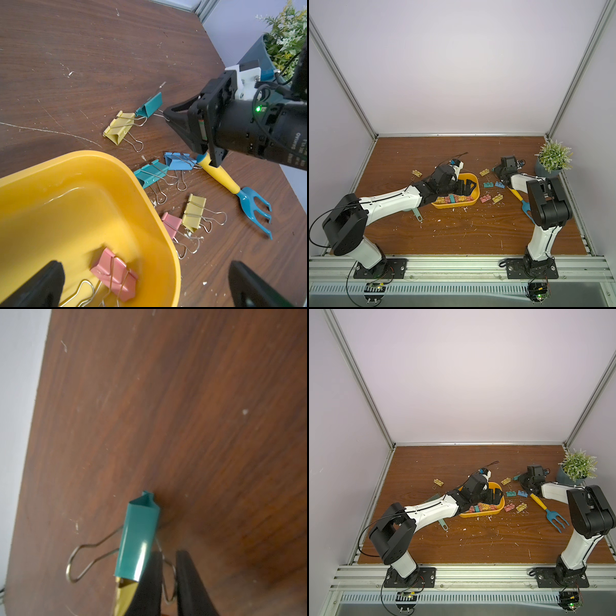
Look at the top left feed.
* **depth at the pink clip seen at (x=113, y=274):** 18.5 cm
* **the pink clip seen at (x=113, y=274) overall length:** 5.3 cm
